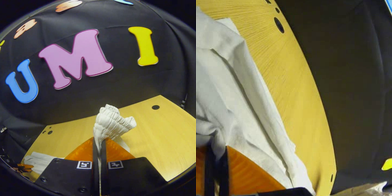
Seen from the camera, the spot at (257, 133) lies at a depth of 0.20 m.
In the comparison between the spot at (241, 68) and the spot at (222, 167), the closer to the camera is the spot at (222, 167).
Seen from the camera, the spot at (296, 30) lies at a depth of 0.57 m.
Measured from the camera, the spot at (213, 81) is 0.15 m away.
From the viewpoint of this photo, the spot at (271, 94) is 0.29 m away.
Measured from the camera, the spot at (209, 144) is 0.12 m away.
